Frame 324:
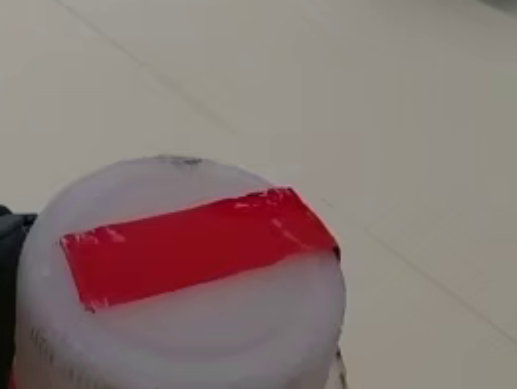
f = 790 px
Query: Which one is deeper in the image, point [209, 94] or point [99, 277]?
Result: Point [209, 94]
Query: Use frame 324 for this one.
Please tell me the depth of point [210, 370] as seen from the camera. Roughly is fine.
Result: 9 centimeters
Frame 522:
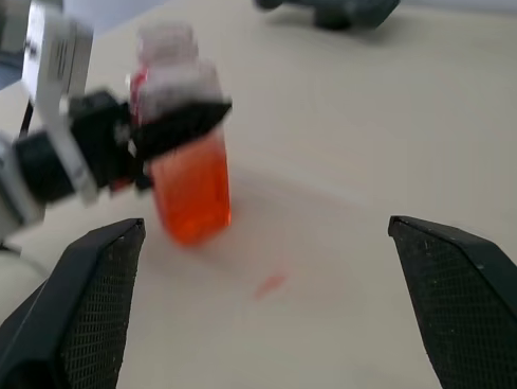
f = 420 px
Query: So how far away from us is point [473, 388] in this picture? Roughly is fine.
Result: 7 centimeters
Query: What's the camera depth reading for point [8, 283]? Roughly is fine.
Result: 32 centimeters
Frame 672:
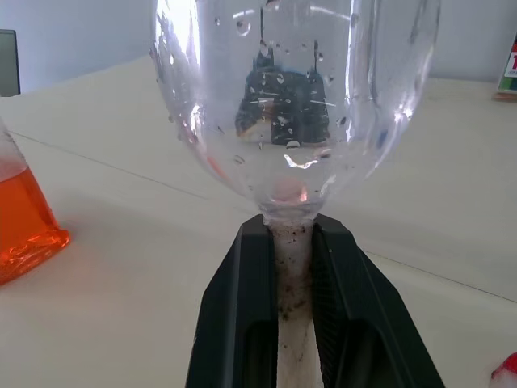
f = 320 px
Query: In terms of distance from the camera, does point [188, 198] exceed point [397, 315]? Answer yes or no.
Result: Yes
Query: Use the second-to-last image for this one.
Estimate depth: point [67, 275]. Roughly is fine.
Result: 7 centimeters
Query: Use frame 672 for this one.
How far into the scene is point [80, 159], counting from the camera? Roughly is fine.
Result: 30 centimeters
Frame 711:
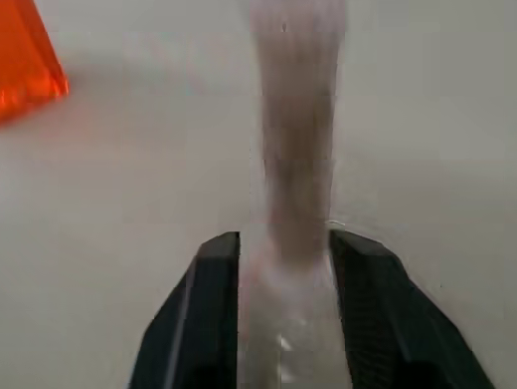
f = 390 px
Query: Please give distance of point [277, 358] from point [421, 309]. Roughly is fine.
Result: 4 centimeters
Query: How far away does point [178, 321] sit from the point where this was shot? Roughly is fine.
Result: 6 centimeters
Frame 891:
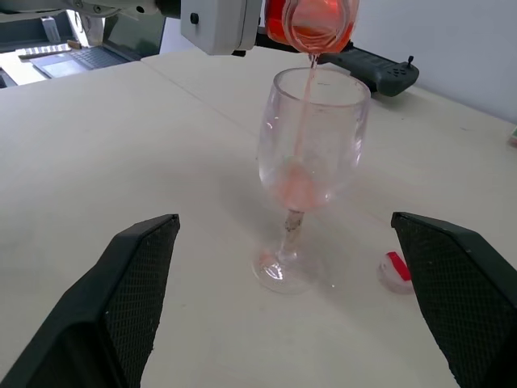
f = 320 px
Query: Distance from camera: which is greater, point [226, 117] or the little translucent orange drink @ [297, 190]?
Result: Point [226, 117]
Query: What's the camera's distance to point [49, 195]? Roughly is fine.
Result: 35 centimeters
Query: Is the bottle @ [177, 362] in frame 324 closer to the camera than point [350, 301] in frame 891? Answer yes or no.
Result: Yes
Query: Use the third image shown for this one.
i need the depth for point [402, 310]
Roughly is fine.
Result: 6 centimeters
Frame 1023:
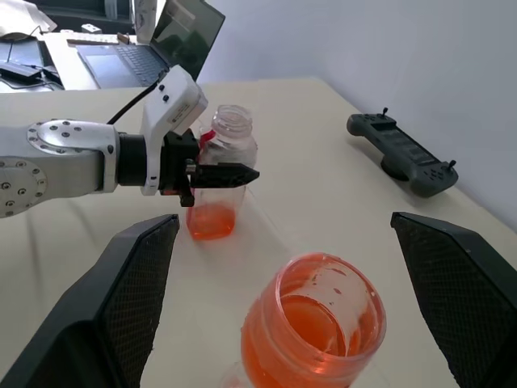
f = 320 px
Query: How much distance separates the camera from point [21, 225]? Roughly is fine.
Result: 34 centimeters
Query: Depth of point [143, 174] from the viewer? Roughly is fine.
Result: 27 centimeters
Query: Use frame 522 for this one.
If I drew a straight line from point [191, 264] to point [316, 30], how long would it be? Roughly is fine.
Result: 44 centimeters
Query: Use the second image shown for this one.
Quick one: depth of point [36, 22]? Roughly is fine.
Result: 20 centimeters
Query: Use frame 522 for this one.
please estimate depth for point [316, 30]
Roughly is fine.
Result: 62 centimeters
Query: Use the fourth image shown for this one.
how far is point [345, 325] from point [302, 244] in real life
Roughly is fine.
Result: 2 centimeters
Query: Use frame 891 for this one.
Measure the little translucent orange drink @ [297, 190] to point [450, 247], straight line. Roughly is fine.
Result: 13 centimeters
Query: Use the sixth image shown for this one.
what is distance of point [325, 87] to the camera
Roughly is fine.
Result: 81 centimeters
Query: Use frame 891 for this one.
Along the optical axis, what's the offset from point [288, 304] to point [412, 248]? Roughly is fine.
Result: -17 centimeters
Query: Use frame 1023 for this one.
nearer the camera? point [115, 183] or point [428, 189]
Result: Point [115, 183]
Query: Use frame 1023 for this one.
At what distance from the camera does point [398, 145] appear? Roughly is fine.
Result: 55 centimeters
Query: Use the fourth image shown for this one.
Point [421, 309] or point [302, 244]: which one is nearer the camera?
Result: Point [421, 309]
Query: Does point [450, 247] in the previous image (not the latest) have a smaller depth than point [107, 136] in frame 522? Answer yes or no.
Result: Yes
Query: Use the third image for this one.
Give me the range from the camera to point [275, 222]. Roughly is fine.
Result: 8 centimeters
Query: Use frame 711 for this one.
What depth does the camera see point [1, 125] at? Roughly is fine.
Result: 22 centimeters
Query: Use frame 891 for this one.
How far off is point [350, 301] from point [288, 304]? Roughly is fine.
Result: 5 centimeters
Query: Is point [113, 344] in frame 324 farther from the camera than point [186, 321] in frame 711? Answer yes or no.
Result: Yes
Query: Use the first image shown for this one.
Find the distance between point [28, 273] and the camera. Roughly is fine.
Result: 9 centimeters
